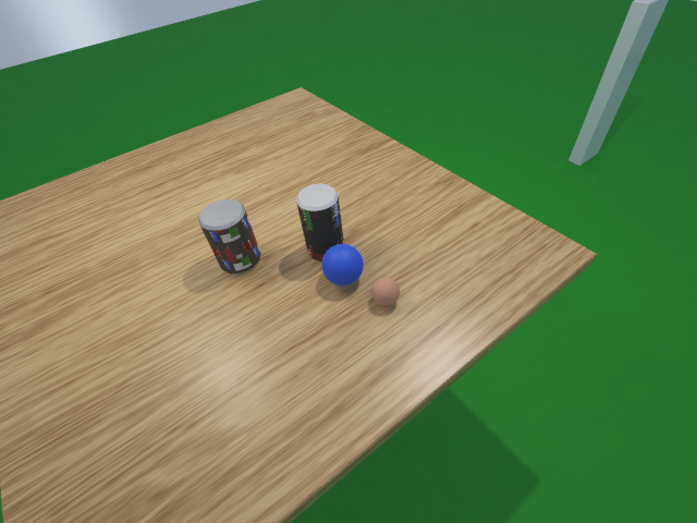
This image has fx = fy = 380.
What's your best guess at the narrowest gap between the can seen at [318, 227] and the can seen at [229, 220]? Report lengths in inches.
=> approximately 3.3 in
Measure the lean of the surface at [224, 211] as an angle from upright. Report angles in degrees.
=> approximately 90°
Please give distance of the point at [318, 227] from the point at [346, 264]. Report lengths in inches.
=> approximately 3.0 in
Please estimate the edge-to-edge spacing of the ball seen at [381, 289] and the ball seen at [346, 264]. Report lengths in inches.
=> approximately 1.1 in
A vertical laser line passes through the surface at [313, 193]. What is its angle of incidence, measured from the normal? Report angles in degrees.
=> approximately 0°
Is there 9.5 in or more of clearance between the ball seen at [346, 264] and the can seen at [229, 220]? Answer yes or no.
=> no
